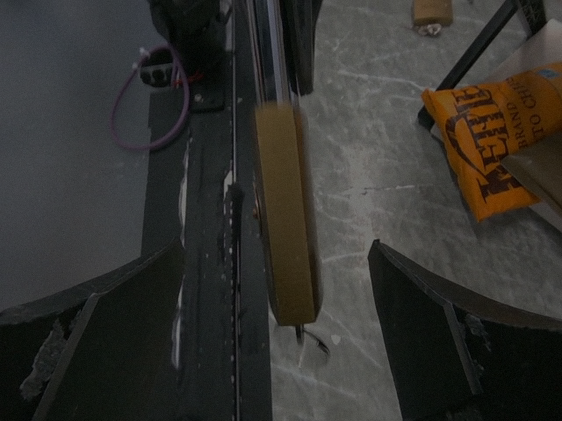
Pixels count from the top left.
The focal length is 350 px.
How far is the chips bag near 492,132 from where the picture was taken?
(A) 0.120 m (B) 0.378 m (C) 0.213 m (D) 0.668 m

B

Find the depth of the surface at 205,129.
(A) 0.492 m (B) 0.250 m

A

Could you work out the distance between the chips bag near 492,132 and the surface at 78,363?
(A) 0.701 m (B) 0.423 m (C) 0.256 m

B

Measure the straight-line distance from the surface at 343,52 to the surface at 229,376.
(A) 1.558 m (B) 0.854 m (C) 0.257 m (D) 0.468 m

D

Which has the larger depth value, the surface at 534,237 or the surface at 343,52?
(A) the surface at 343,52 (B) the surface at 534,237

A

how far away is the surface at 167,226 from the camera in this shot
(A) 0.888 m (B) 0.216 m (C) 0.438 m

C

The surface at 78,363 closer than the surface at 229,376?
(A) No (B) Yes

B

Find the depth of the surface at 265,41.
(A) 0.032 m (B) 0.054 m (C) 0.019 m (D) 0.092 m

D

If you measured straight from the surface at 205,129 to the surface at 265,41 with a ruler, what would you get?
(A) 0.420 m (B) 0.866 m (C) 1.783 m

A

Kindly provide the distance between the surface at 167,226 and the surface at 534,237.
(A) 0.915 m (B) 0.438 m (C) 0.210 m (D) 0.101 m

B

